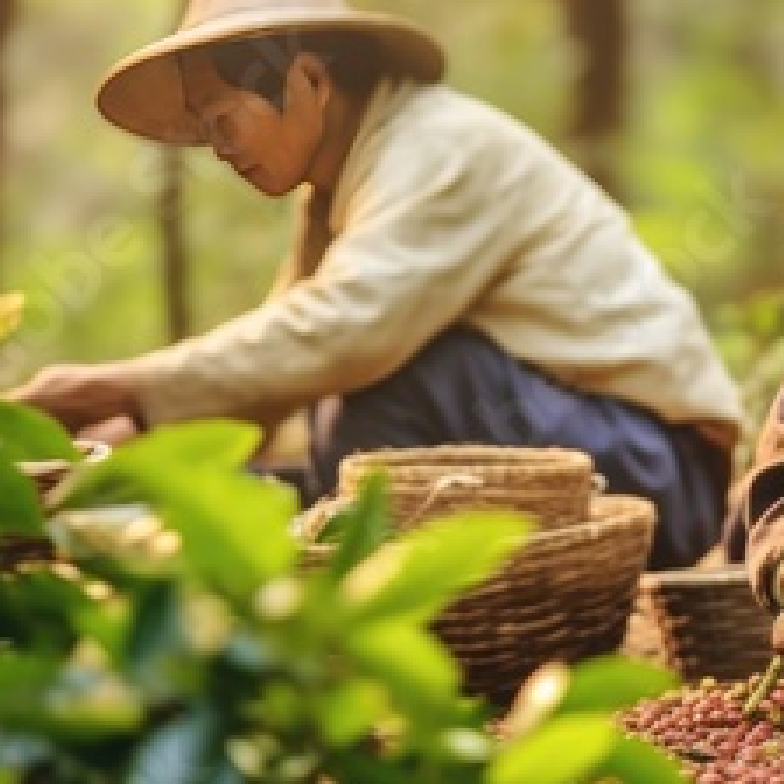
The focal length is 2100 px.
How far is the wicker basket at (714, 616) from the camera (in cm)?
369.1
